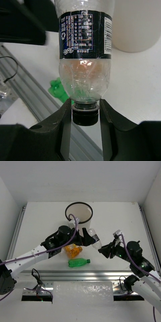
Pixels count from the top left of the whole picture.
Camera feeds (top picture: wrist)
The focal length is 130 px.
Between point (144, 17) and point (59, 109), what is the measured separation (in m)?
0.272

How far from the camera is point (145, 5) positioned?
242 mm

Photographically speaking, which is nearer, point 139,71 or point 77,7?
point 77,7

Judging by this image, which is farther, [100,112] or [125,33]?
[125,33]

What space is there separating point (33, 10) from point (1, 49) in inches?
22.00

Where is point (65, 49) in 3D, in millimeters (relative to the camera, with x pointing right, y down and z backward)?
(-13, -27, -114)

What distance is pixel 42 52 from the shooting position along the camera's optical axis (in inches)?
21.17

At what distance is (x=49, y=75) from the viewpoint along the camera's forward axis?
0.475 metres

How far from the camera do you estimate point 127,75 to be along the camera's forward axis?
372 mm

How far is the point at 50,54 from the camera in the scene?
0.518 metres

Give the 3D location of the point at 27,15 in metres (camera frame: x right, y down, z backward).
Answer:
(-0.042, -0.052, -0.107)

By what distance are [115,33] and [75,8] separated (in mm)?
278

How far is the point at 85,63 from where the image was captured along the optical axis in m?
0.107

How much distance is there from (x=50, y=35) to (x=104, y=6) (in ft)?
1.648

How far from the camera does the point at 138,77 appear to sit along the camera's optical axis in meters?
0.357

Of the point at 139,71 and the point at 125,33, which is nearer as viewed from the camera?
the point at 125,33

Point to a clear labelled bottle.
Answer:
(85, 50)

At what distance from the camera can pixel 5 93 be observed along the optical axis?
1.645ft
